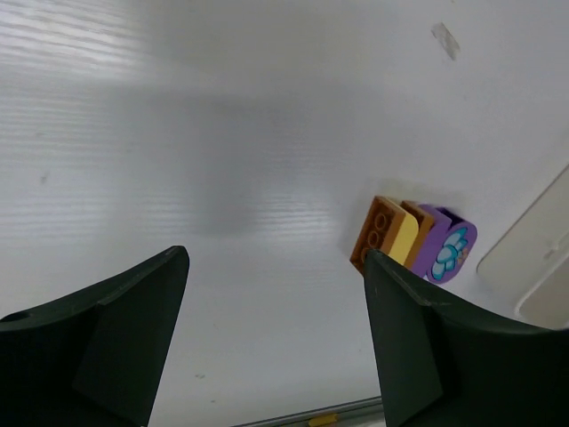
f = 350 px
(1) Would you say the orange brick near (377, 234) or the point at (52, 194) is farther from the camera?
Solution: the orange brick near (377, 234)
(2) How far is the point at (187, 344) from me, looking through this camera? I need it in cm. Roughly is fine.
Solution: approx. 29cm
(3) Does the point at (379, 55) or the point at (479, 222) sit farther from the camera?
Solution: the point at (479, 222)
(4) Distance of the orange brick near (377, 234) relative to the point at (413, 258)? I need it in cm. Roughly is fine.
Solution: approx. 4cm
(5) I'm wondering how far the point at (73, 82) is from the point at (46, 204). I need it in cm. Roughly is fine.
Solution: approx. 8cm
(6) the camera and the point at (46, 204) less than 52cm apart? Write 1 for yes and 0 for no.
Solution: 1
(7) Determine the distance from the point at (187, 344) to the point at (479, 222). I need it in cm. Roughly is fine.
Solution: approx. 30cm
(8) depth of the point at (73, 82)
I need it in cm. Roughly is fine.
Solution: approx. 19cm
